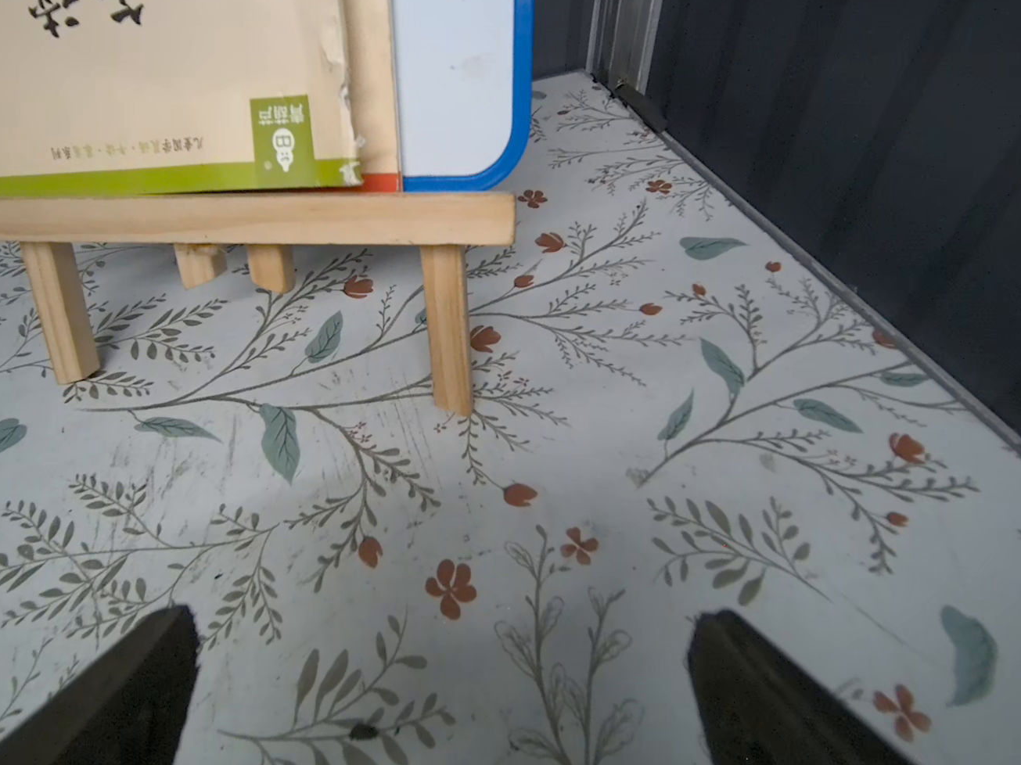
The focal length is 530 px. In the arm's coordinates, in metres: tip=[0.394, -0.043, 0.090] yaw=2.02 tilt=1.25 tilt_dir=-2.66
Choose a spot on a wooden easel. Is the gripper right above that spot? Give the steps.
Wooden easel: pixel (206, 219)
Where the gripper would land: (469, 735)
Gap right in the image ≈ -0.078 m
Gap up in the image ≈ 0.110 m
Image right, in the arm's axes = (cos(yaw), sin(yaw)) = (cos(2.02), sin(2.02)) = (-0.434, 0.901)
Image up, in the arm's axes = (-sin(yaw), cos(yaw)) = (-0.901, -0.434)
Move = gap right × image right + gap up × image up = -0.078 × (-0.434, 0.901) + 0.110 × (-0.901, -0.434) = (-0.065, -0.118) m
Goal = tip + move = (0.394, -0.043) + (-0.065, -0.118) = (0.329, -0.161) m
Length of the move = √((-0.065)² + (-0.118)²) = 0.135 m
Lined up (within 0.02 m)? 0.135 ≥ 0.02, so no
